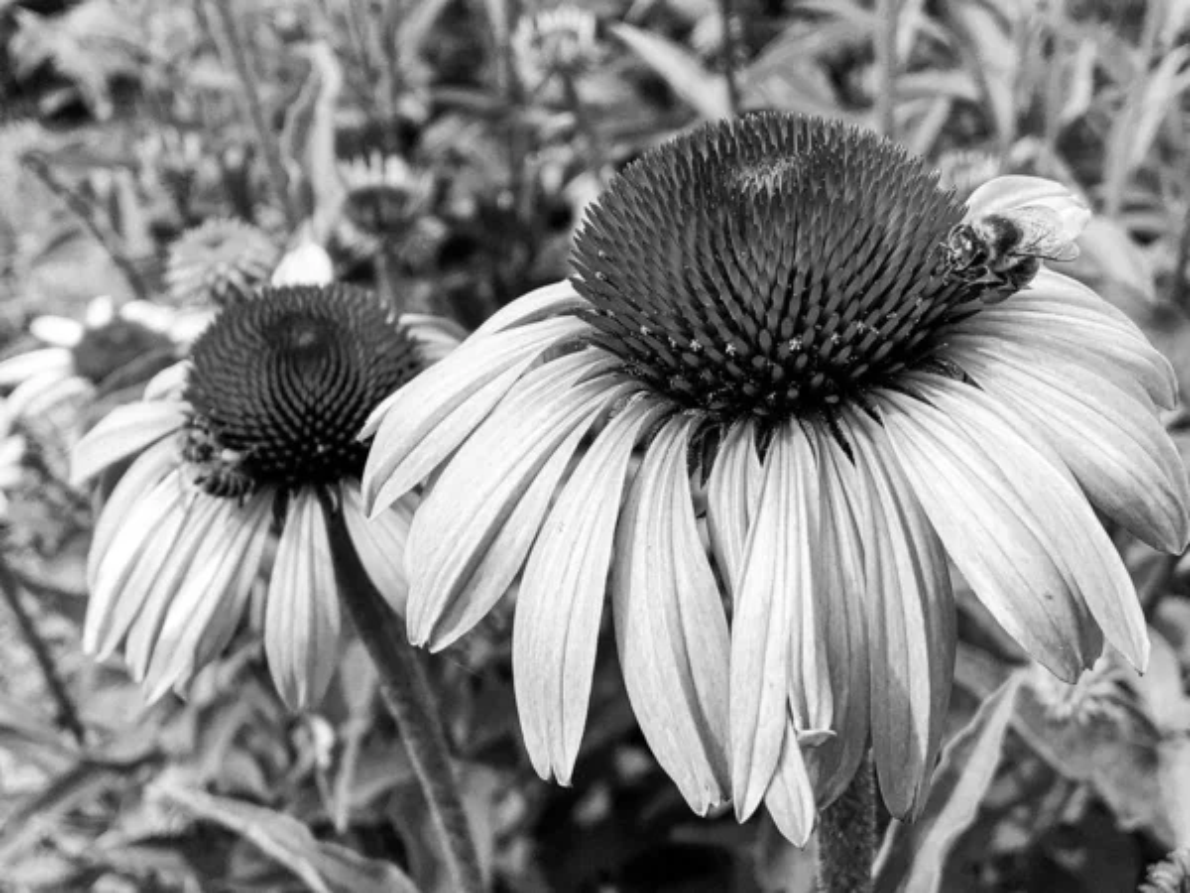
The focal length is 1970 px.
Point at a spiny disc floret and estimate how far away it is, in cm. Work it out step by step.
Position in the image: (768, 264)
Edge pixels: (574, 280), (939, 256)
Apparent span = √((939 - 574)² + (280 - 256)²) = 366 px
Physical span ≈ 3.5 cm
Distance from the camera = focal length · physical span / apparent span = 1970 · 3.5 / 366 = 18.8 cm
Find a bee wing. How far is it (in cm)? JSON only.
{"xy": [1042, 233], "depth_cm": 18.7}
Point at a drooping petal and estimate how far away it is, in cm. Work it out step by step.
Position in the image: (903, 620)
Edge pixels: (875, 421), (919, 806)
Apparent span = √((919 - 875)² + (806 - 421)²) = 388 px
Physical span ≈ 3.3 cm
Distance from the camera = focal length · physical span / apparent span = 1970 · 3.3 / 388 = 16.8 cm
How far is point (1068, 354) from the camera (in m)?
0.181
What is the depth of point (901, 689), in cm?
16.4
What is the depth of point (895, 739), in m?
0.163
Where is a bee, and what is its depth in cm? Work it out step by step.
Position in the image: (1006, 249)
Edge pixels: (943, 262), (1070, 233)
Apparent span = √((1070 - 943)² + (262 - 233)²) = 130 px
Physical span ≈ 1.2 cm
Distance from the camera = focal length · physical span / apparent span = 1970 · 1.2 / 130 = 18.2 cm
